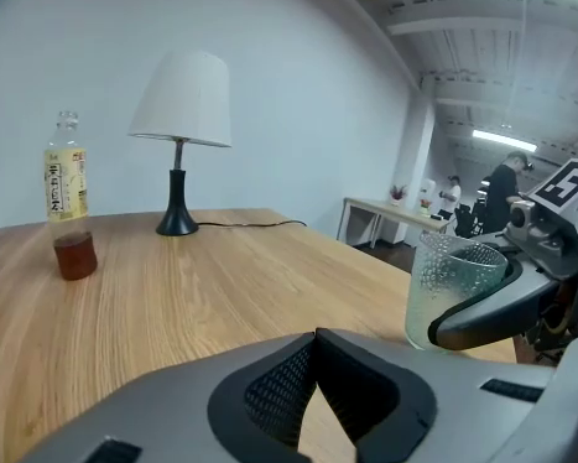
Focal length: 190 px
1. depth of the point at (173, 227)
about 34.4 centimeters
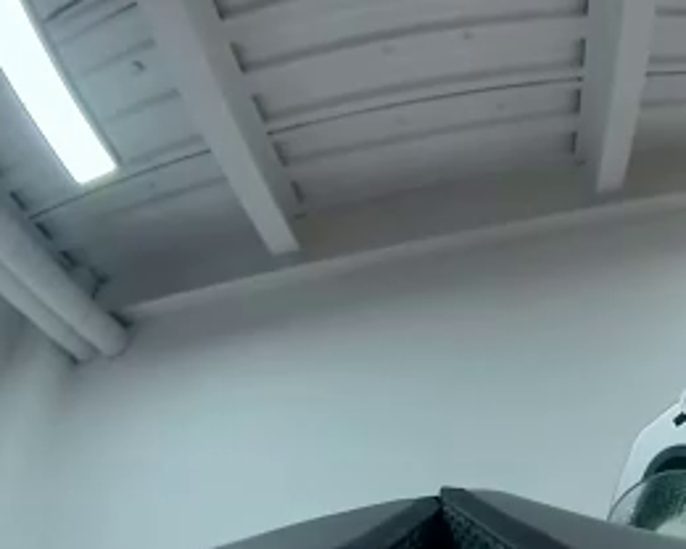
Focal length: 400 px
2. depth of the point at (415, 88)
about 153.4 centimeters
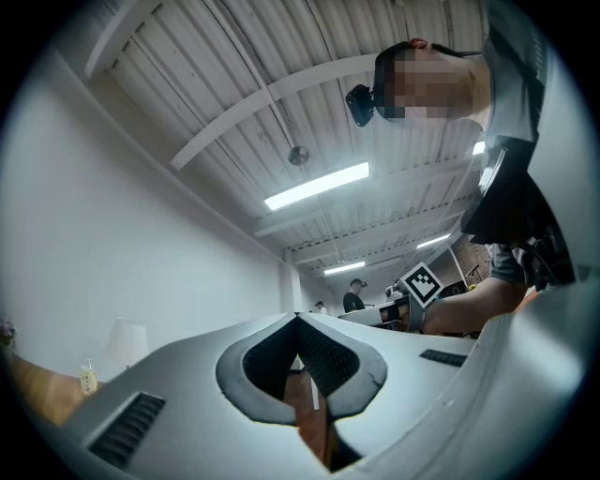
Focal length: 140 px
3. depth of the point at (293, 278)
about 291.7 centimeters
